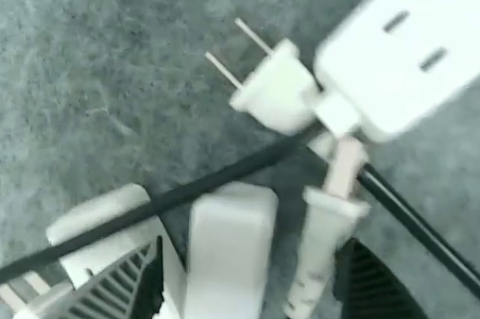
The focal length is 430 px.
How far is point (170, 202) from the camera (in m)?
0.134
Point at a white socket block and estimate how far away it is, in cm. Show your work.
Location: (232, 219)
Edge pixels: (188, 272), (266, 283)
Apparent size = √((266 - 188)² + (283 - 272)²) = 79 px
True size ≈ 2.2 cm
Depth = focal length · true size / apparent size = 430 · 2.2 / 79 = 12.0 cm
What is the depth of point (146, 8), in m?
0.139
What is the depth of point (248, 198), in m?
0.119
